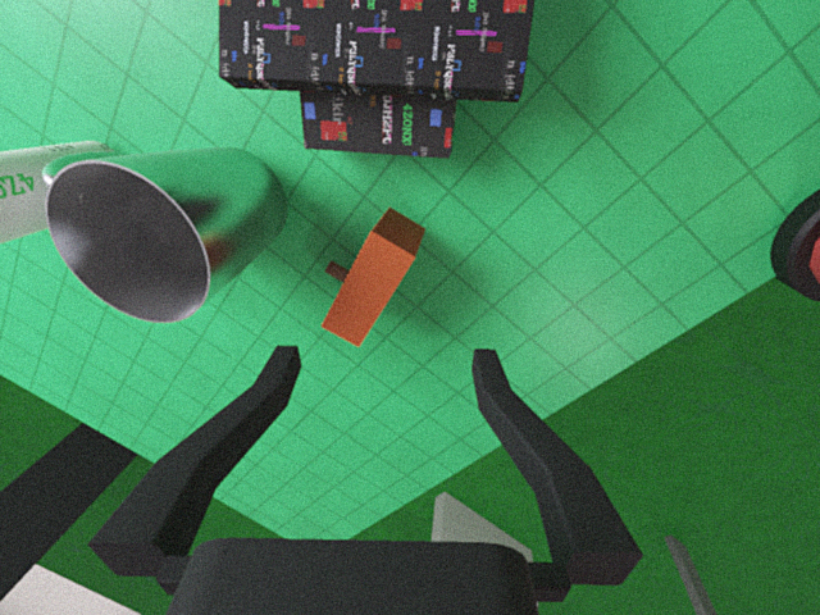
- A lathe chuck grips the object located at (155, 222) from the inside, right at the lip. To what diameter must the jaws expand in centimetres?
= 9.5
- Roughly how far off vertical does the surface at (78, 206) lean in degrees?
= 3
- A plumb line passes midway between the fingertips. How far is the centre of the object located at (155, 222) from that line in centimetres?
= 16.2
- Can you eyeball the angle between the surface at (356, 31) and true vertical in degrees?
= 71
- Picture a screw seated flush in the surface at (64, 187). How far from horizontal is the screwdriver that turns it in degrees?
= 1
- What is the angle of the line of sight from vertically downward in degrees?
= 31
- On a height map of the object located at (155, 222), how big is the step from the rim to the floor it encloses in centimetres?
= 11.4
